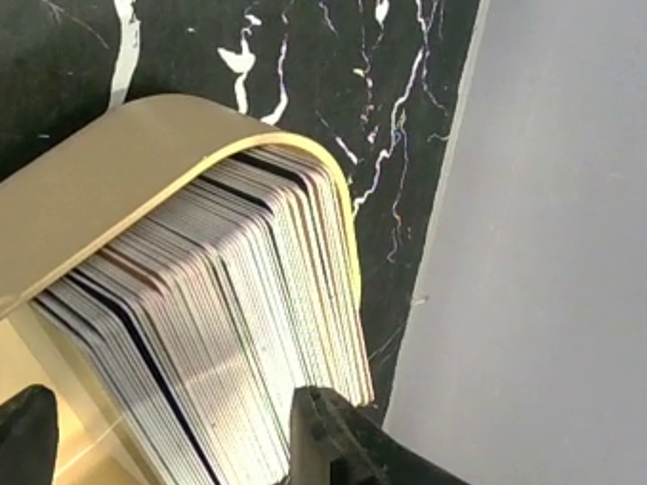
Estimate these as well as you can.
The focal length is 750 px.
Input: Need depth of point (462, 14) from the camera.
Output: 27.3 cm.
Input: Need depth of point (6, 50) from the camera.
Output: 15.5 cm.
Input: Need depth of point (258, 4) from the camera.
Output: 20.3 cm.
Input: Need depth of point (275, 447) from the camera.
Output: 18.5 cm.
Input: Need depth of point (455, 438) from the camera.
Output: 41.0 cm.
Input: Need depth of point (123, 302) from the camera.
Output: 13.4 cm.
